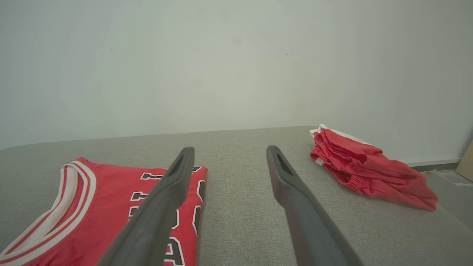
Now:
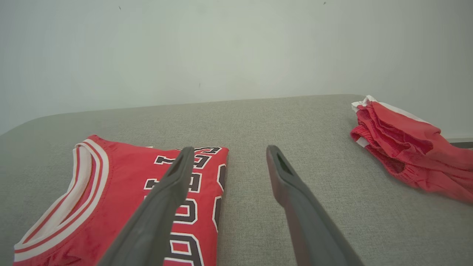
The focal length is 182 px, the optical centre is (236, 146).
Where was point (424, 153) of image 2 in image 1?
[362, 163]
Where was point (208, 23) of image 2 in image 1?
[191, 66]
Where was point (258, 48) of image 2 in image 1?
[234, 88]
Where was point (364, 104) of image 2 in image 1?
[319, 131]
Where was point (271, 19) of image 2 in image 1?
[244, 66]
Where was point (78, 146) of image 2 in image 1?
[66, 167]
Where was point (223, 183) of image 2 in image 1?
[202, 196]
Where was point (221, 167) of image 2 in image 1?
[201, 182]
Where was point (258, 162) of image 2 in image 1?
[233, 179]
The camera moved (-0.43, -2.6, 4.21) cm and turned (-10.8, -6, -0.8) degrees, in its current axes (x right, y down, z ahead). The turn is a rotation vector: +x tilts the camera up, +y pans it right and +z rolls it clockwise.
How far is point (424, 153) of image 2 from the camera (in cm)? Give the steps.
In image 1: (362, 163)
Lens distortion: too large to triangulate
Depth by eye ≈ 19.7 cm
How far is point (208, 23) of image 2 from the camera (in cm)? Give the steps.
In image 1: (191, 66)
Lens distortion: small
Corrected for the turn = (191, 66) rotated by (10.8, 6, 0.8) degrees = (209, 23)
Shift in x = 209 − 208 = 1 px, too small to triangulate
Depth by eye ≈ 51.4 cm
